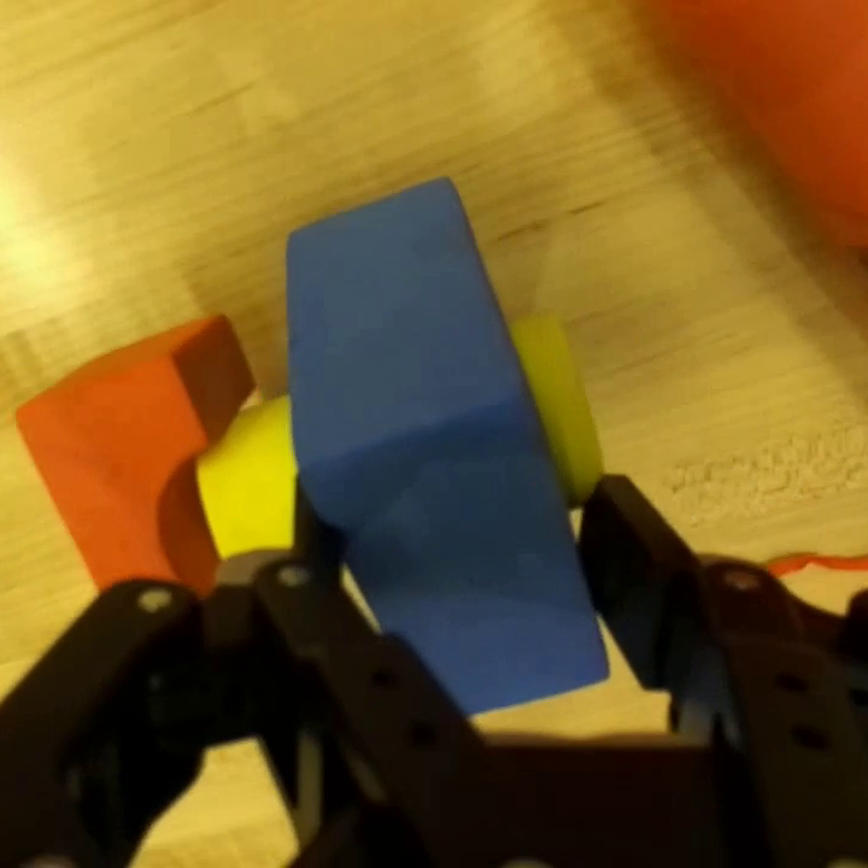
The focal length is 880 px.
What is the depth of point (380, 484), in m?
0.142
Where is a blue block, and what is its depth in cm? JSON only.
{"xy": [420, 438], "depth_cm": 13.7}
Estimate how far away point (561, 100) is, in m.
0.219
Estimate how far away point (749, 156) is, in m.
0.222
